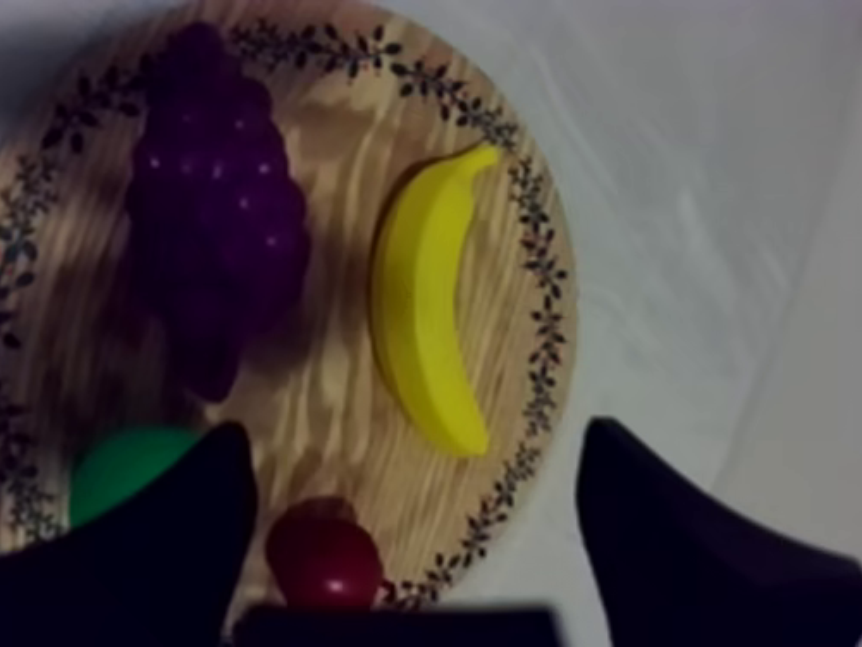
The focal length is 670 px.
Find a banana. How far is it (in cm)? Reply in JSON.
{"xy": [434, 301], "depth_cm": 27.5}
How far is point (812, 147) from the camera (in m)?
0.542
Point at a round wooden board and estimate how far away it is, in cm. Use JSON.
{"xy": [346, 405], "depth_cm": 29.6}
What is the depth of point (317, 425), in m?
0.289
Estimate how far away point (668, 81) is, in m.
0.399
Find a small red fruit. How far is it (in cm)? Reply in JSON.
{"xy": [324, 556], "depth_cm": 26.3}
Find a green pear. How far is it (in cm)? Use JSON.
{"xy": [129, 468], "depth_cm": 20.2}
